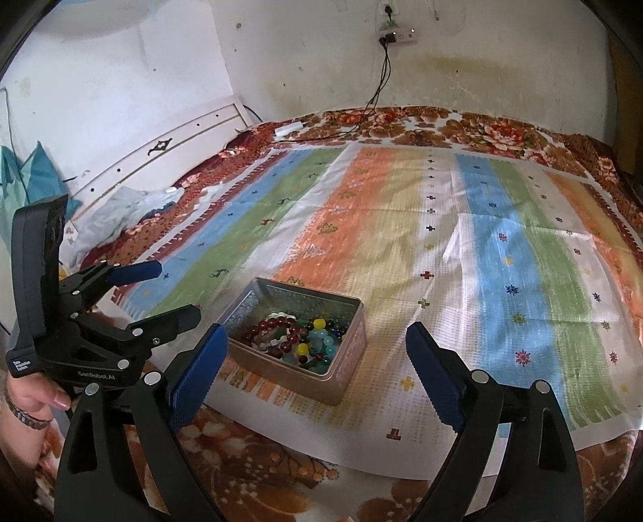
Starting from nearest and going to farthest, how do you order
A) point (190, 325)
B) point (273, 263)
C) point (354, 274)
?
point (190, 325), point (354, 274), point (273, 263)

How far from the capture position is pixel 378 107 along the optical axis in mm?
978

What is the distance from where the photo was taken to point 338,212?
19.92 inches

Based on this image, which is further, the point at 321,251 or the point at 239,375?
the point at 321,251

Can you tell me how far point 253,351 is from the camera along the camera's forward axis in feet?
0.693

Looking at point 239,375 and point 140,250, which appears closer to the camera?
point 239,375

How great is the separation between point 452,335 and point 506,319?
0.087 metres

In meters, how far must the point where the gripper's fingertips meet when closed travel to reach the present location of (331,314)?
0.143

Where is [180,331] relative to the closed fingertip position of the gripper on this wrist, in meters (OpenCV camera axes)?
(-0.091, 0.007, 0.007)

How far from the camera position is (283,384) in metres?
0.237

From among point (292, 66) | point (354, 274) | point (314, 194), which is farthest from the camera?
point (292, 66)

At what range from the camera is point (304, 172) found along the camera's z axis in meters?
0.702

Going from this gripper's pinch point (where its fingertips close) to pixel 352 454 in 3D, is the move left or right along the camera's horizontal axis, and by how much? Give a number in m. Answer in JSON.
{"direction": "right", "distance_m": 0.028}

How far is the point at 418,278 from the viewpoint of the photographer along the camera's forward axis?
1.095 feet

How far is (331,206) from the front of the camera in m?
0.529

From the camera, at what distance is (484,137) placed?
0.704m

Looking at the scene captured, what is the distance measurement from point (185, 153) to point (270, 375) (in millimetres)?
1147

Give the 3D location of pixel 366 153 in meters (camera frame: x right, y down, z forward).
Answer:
(0.147, -0.349, 0.726)

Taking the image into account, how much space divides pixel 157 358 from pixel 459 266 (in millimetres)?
475

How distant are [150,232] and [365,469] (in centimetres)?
75.2

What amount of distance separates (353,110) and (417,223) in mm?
903

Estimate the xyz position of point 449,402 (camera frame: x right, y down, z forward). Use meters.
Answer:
(0.045, 0.049, 0.068)

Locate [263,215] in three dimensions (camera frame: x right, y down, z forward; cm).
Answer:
(-13.0, -10.7, 54.4)

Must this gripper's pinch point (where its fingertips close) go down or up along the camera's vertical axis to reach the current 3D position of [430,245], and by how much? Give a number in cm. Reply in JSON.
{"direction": "up", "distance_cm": 6.5}

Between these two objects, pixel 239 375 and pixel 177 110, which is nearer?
pixel 239 375

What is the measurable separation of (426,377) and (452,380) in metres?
0.021

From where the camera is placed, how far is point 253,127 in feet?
3.859
